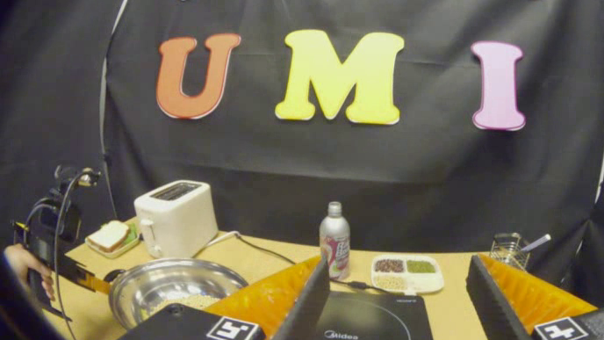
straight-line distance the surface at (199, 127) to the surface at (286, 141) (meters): 0.312
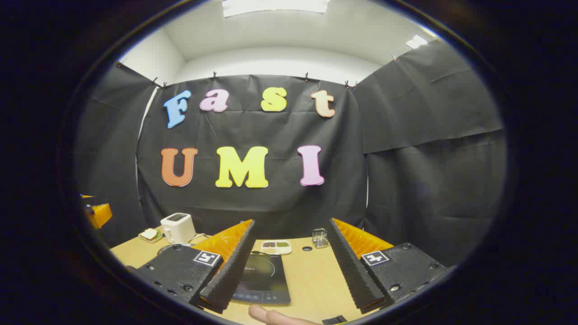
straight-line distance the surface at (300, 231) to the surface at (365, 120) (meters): 1.106
